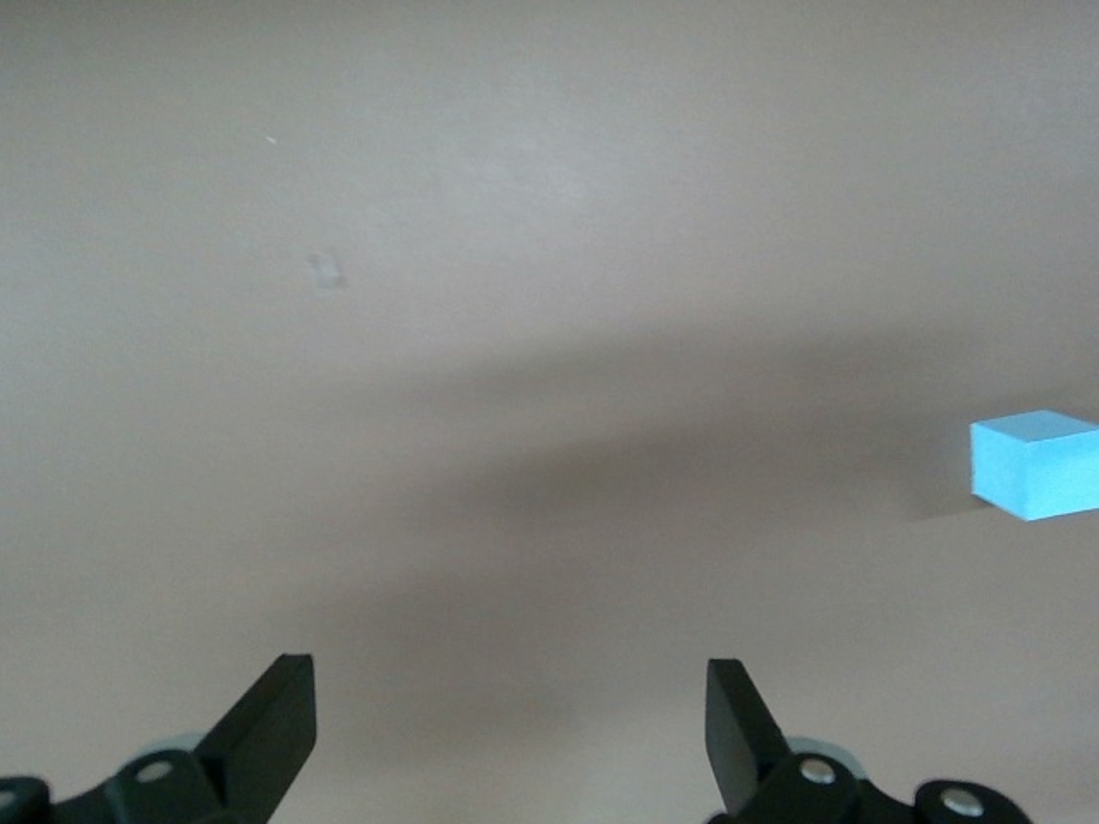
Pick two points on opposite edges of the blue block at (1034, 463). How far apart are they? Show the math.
True span ≈ 8.5 cm
Edges: (1034, 411), (1034, 521)
Apparent span = 521 − 411 = 110 px
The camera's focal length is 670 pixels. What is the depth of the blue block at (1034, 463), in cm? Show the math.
Depth = focal length × true span / apparent span = 670 × 8.5 / 110 = 51.8 cm
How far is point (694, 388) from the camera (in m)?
0.502
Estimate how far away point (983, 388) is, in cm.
50.9
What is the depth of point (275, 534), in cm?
52.1
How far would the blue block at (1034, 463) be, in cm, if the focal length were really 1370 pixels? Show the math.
Depth = focal length × true span / apparent span = 1370 × 8.5 / 110 = 105.9 cm
